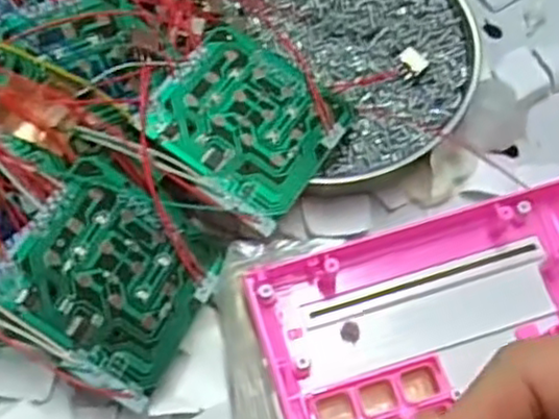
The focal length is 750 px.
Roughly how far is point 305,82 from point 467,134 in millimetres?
79

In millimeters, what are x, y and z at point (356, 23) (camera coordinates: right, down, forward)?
(37, -89, 359)

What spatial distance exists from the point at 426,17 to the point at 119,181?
6.46 inches

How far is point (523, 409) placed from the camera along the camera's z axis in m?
0.174

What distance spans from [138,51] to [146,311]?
0.103 m

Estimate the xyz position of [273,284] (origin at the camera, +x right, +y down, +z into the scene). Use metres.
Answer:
(-0.002, 0.027, 0.277)

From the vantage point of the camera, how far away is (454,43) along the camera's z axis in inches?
13.58

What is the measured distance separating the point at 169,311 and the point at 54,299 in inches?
1.72

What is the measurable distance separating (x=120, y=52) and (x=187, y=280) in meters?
0.097

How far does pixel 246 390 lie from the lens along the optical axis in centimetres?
26.1

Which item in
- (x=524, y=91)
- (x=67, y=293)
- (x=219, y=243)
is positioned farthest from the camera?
(x=524, y=91)

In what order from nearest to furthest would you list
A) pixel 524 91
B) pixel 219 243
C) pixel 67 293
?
1. pixel 67 293
2. pixel 219 243
3. pixel 524 91

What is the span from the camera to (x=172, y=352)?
28.9 centimetres

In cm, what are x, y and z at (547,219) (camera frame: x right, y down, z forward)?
(10.2, 0.4, 28.8)

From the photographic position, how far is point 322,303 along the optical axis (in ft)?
0.913

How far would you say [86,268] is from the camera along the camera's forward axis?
0.918 ft

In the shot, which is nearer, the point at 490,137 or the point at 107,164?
the point at 107,164

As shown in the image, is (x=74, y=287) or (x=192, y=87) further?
(x=192, y=87)

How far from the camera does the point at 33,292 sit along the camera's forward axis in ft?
0.882

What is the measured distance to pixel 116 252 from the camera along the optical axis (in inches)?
11.30

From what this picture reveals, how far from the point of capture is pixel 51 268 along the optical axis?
0.273m

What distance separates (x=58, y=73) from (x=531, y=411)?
20.4 cm

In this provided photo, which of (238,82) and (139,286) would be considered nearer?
(139,286)
